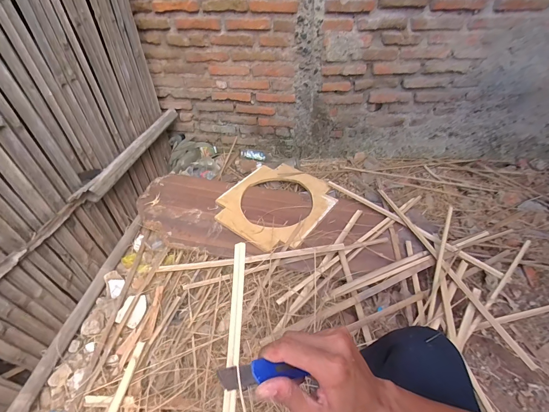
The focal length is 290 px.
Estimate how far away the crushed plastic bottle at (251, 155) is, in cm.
169.9
